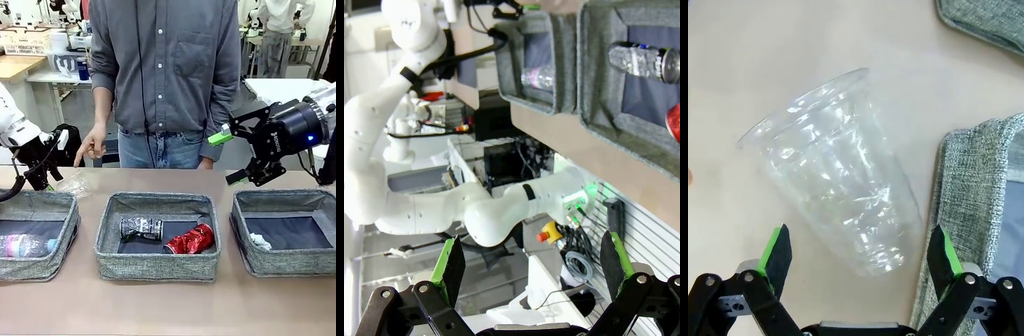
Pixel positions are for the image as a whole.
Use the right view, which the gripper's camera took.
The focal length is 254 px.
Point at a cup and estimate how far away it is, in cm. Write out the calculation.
Location: (831, 197)
Opposite edges: (798, 98), (890, 271)
Span in the image = √((890 − 798)² + (271 − 98)²) = 196 px
Physical span ≈ 15.7 cm
Depth = focal length × physical span ÷ span in the image = 254 × 15.7 ÷ 196 = 20.3 cm
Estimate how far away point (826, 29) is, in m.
0.189
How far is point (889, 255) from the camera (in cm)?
19.5
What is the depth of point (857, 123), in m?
0.188
